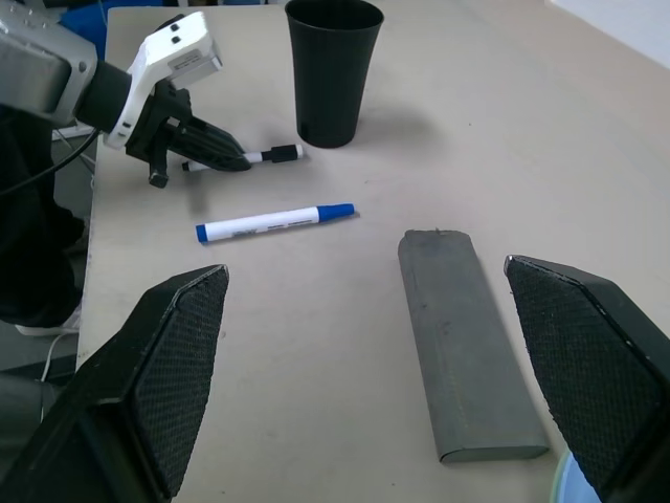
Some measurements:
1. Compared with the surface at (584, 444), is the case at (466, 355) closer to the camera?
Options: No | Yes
No
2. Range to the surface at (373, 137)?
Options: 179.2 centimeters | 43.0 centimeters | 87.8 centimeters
43.0 centimeters
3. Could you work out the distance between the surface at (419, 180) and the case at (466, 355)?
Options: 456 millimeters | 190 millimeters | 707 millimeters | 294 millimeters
190 millimeters
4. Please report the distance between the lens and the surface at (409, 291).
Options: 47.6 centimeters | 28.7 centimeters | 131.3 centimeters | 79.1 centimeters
28.7 centimeters
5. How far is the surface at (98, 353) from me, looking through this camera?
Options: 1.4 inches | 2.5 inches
2.5 inches
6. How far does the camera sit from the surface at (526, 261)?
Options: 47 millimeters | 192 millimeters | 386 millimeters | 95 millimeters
95 millimeters
